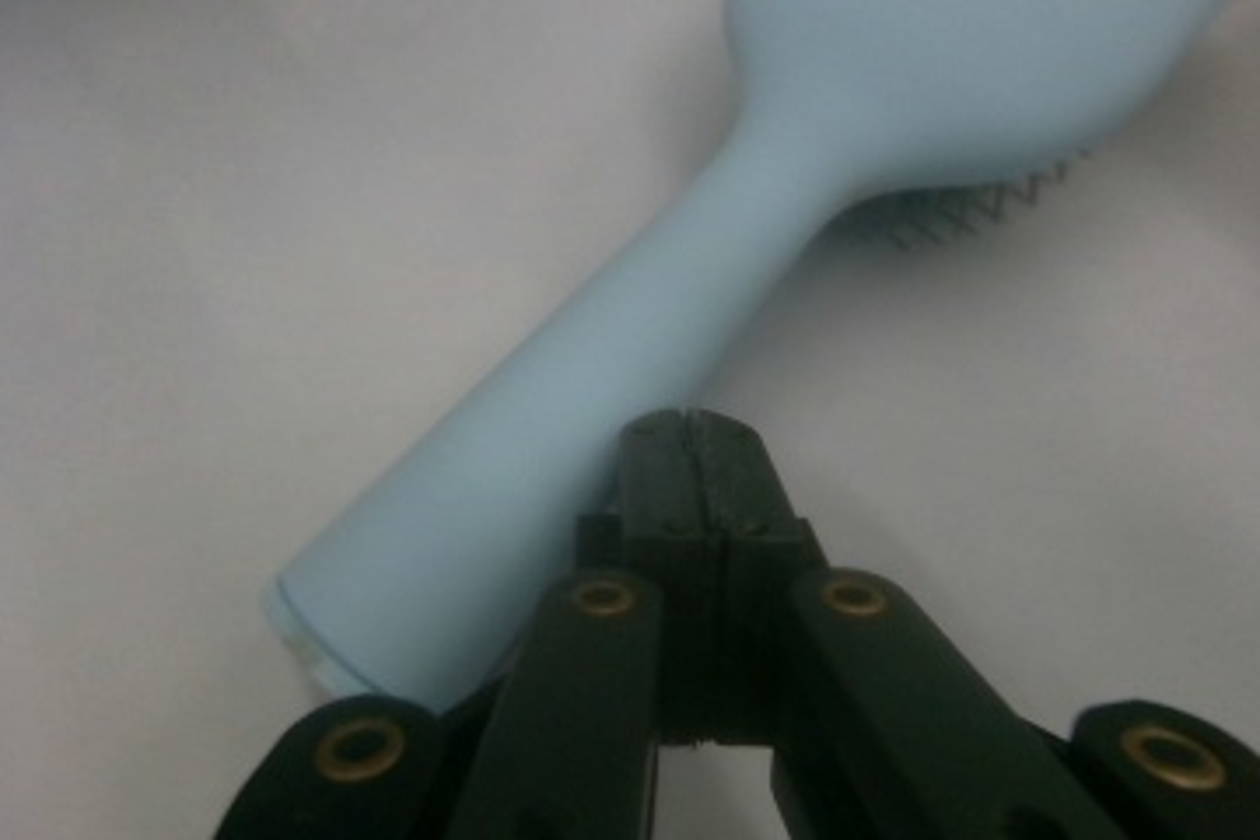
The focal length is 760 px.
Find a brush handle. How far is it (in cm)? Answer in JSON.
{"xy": [404, 600], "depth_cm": 8.2}
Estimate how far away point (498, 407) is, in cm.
9.3
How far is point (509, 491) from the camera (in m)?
0.09
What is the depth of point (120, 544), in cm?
13.0
